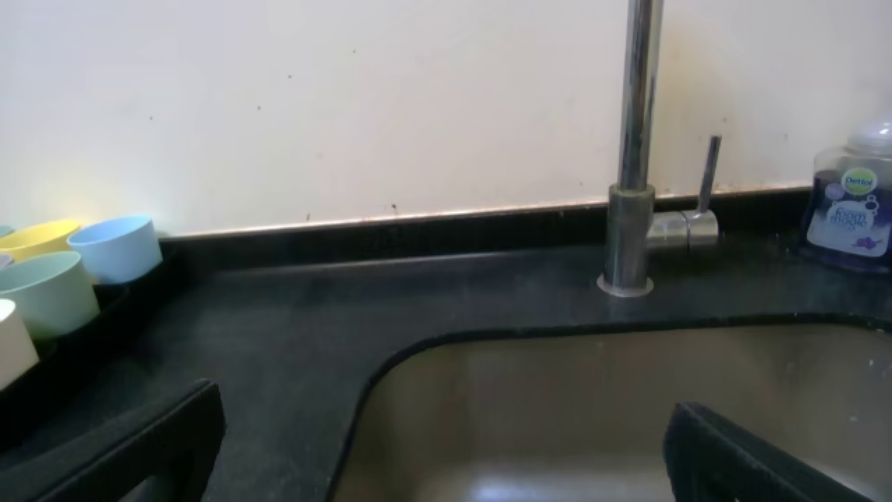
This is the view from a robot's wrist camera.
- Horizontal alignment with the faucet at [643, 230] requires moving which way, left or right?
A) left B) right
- B
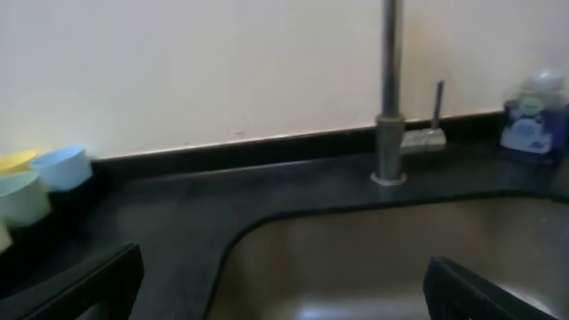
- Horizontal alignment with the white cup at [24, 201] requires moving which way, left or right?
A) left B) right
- A
